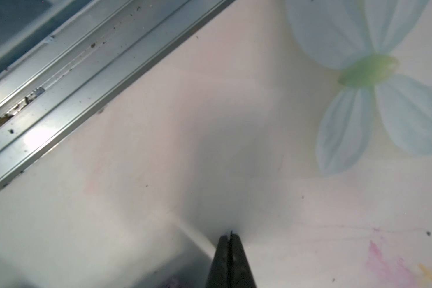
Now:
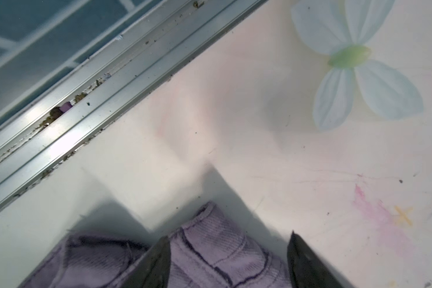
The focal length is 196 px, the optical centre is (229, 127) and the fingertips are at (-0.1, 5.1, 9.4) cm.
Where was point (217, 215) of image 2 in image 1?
out of view
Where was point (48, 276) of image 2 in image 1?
out of view
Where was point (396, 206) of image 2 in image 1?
[421, 264]
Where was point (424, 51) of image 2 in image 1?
out of view
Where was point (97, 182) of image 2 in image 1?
out of view
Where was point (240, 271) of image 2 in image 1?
out of view
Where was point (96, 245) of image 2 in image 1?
out of view
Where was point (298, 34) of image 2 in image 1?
[296, 39]
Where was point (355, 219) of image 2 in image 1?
[368, 283]
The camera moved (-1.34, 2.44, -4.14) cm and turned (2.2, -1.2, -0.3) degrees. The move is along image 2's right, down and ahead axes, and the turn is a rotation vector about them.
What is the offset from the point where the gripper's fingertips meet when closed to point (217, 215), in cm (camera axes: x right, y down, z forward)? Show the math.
Match in image 1: out of view, so can't triangulate
Depth by eye ~ 13.1 cm
Right of the camera ~ -0.8 cm
Down from the camera ~ 5.5 cm
From the fingertips = (right, down, depth) - fingertips = (-0.8, 5.5, 13.1) - (-0.1, 5.1, 9.4) = (-0.7, 0.4, 3.7) cm
Between the fingers? no
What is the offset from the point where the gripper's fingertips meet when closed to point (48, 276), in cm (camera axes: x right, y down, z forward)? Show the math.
Match in image 1: out of view, so can't triangulate
Depth by eye ~ 12.2 cm
Right of the camera ~ -11.3 cm
Down from the camera ~ 8.7 cm
From the fingertips = (right, down, depth) - fingertips = (-11.3, 8.7, 12.2) - (-0.1, 5.1, 9.4) = (-11.2, 3.6, 2.8) cm
Between the fingers? no
